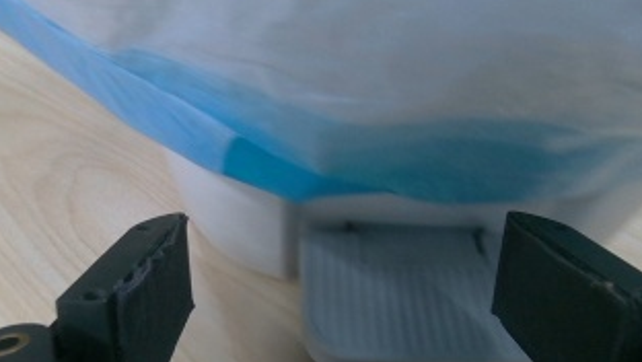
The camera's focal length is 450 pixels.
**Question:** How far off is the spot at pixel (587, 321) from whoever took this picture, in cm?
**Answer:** The spot at pixel (587, 321) sits about 7.1 cm away.

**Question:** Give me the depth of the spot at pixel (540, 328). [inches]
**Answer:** Its depth is about 3.2 in.

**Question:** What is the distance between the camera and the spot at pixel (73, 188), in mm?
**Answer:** About 173 mm.

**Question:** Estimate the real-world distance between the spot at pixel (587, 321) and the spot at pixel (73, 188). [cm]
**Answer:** Around 17.5 cm.

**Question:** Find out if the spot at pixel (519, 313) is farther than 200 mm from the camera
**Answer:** No

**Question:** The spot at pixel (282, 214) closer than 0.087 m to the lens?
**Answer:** No

